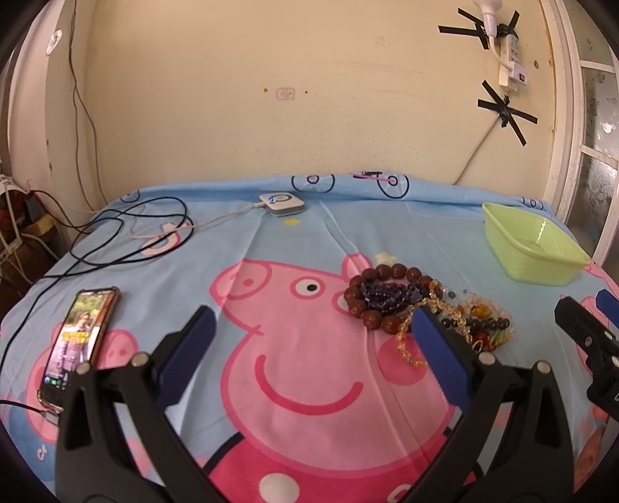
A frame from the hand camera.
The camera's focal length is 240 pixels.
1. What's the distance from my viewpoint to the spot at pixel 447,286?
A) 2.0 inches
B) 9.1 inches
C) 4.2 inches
B
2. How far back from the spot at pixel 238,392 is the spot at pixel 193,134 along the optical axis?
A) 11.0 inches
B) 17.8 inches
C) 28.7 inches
A
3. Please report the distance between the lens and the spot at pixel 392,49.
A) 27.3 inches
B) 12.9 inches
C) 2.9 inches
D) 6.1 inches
B
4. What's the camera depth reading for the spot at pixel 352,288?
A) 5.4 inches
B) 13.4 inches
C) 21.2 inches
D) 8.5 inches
D
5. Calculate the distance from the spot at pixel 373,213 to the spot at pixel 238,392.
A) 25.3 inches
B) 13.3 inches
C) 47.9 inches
B
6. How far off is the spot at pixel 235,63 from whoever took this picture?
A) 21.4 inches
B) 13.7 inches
B
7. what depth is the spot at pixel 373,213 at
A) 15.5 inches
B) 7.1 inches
A
